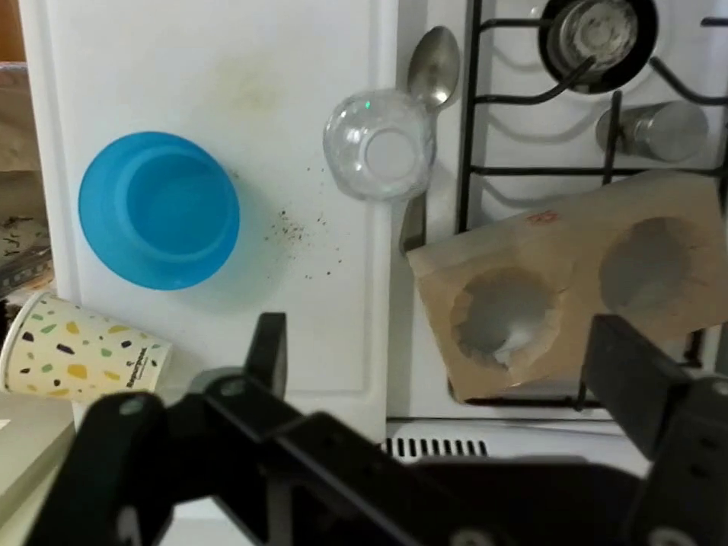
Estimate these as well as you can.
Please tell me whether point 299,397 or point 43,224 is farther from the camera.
point 43,224
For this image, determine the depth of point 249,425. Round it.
roughly 10 cm
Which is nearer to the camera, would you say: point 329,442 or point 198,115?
point 329,442
